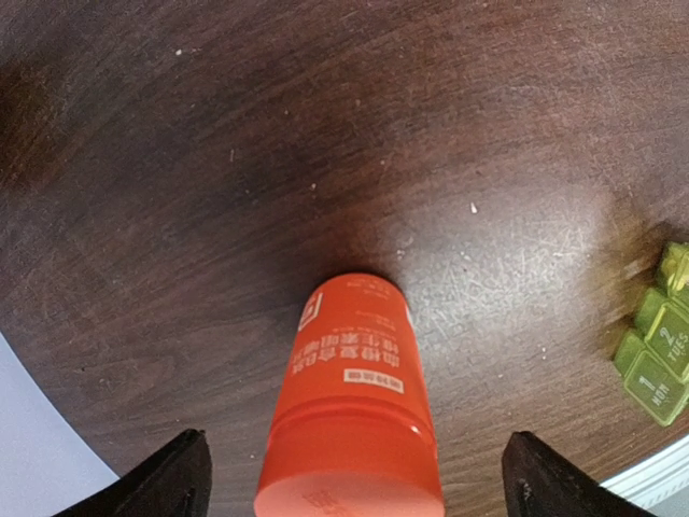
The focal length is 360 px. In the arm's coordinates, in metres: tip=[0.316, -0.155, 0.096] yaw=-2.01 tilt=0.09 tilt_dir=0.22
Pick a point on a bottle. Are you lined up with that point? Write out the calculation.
Bottle: pixel (350, 409)
Going straight down, the gripper lands at: (358, 456)
Gap right in the picture ≈ -0.003 m
Gap up in the picture ≈ 0.018 m
Picture right, in the arm's axes = (cos(yaw), sin(yaw)) = (cos(-2.01), sin(-2.01)) = (-0.425, -0.905)
Picture up, in the arm's axes = (-sin(yaw), cos(yaw)) = (0.905, -0.425)
Move = gap right × picture right + gap up × picture up = -0.003 × (-0.425, -0.905) + 0.018 × (0.905, -0.425) = (0.018, -0.005) m
Goal = tip + move = (0.316, -0.155) + (0.018, -0.005) = (0.334, -0.160) m
Length of the move = √(0.018² + (-0.005)²) = 0.019 m
Lined up (within 0.02 m)? 0.019 < 0.02, so yes
